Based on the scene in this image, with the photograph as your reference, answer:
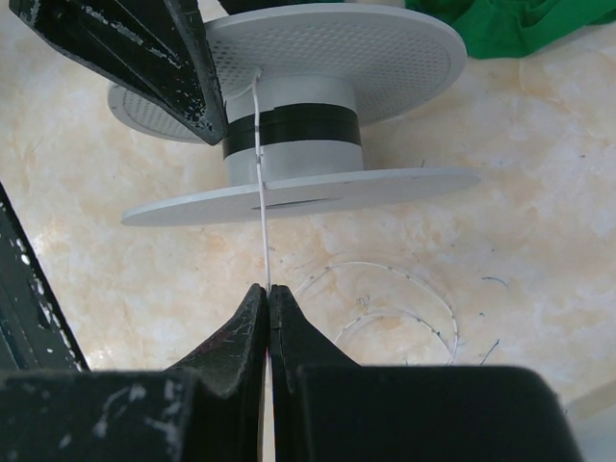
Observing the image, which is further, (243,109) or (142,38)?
(243,109)

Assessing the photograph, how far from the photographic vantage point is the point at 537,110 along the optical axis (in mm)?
316

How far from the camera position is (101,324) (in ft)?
1.27

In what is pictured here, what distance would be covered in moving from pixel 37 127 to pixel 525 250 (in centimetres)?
45.8

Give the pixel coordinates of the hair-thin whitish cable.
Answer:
(264, 217)

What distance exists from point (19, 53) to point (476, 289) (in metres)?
0.48

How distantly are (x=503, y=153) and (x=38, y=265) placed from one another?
438 millimetres

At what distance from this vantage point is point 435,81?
0.739ft

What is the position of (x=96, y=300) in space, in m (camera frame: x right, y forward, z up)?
(-0.204, 0.389, -0.067)

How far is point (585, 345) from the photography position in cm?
31.1

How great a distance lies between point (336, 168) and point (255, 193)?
1.79 inches

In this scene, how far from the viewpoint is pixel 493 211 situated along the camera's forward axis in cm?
32.2

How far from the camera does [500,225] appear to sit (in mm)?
321

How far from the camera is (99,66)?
15.7 cm

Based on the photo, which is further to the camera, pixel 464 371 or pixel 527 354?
pixel 527 354

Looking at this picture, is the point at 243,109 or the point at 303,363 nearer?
the point at 303,363

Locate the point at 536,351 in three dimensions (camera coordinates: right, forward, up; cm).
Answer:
(17.0, 31.7, -9.0)

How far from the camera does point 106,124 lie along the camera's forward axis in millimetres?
385
